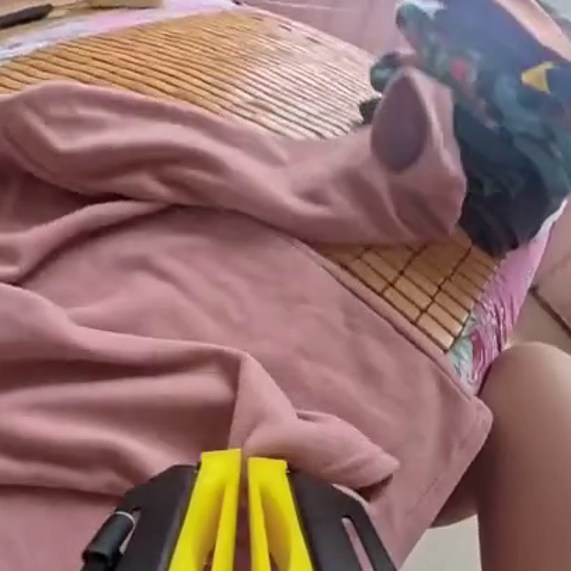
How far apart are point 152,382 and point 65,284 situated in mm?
114

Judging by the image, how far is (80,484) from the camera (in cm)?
18.9

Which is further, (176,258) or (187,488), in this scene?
(176,258)

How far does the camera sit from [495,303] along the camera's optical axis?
42.6cm

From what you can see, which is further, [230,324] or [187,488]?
[230,324]

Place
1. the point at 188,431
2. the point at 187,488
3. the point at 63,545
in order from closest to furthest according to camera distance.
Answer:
1. the point at 187,488
2. the point at 63,545
3. the point at 188,431

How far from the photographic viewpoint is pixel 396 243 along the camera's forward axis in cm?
41.9

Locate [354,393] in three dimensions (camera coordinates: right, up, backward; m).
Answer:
(0.050, -0.075, -0.278)

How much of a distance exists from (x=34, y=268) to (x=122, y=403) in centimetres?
14.7

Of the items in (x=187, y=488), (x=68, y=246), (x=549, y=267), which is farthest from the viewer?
(x=549, y=267)

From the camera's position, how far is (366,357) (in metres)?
0.303

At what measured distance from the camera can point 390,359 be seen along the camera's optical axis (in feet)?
1.009

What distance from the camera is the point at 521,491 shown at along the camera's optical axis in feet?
0.865

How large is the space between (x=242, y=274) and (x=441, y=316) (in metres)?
0.190

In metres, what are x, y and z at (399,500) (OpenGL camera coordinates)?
(0.082, -0.139, -0.236)

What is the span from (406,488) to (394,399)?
0.068m

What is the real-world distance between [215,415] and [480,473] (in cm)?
25.4

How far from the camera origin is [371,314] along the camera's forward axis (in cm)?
33.7

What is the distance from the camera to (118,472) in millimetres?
199

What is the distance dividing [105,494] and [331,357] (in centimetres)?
18.5

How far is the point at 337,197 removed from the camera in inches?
15.44

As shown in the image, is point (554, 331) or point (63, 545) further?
point (554, 331)

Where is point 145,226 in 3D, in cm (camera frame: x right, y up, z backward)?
(-11.5, 5.5, -33.4)
